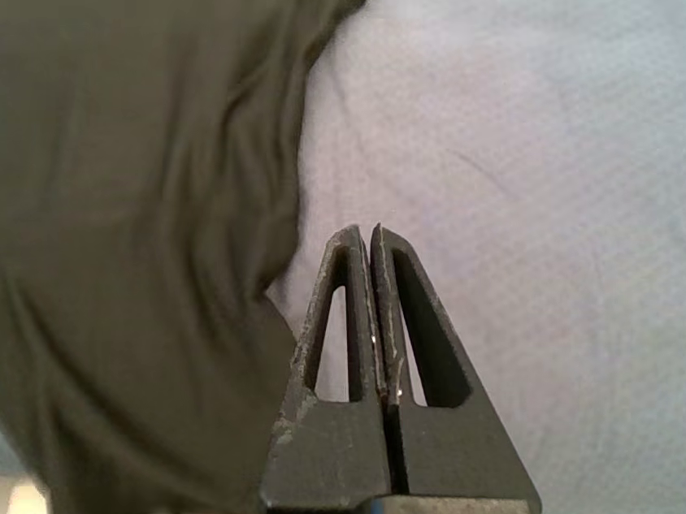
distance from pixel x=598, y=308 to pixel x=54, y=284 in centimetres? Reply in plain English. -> The vector from pixel x=598, y=308 to pixel x=54, y=284 has a length of 25.3 centimeters.
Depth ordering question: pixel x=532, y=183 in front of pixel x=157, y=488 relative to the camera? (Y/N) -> N
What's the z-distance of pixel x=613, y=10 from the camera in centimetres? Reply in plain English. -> The camera sees pixel x=613, y=10 at a depth of 31.6 centimeters.
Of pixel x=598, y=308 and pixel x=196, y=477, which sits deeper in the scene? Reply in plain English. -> Depth comparison of pixel x=598, y=308 and pixel x=196, y=477: the farther is pixel x=598, y=308.
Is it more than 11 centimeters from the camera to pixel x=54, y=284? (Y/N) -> Y
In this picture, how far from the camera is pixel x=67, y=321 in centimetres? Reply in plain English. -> The distance between the camera and pixel x=67, y=321 comes out to 23.1 centimeters.
